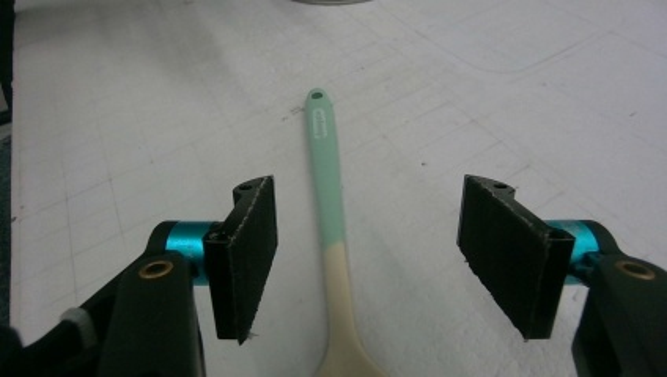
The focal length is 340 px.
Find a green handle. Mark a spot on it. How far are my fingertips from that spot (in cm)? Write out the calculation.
Where the fingertips would meet: pixel (360, 207), depth ≈ 11.2 cm
Green handle: pixel (323, 139), depth ≈ 19.3 cm
Ahead = object depth − fingertip depth = 19.3 − 11.2 = 8.1 cm
Right of the fingertips ≈ -1.4 cm
Down from the fingertips ≈ -3.4 cm
Straight-line distance = √(ahead² + right² + down²) = √(8.1² + (-1.4)² + (-3.4)²) = 8.9 cm
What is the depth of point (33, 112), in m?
0.232
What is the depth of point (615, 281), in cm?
5.8
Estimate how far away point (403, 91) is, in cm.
21.2
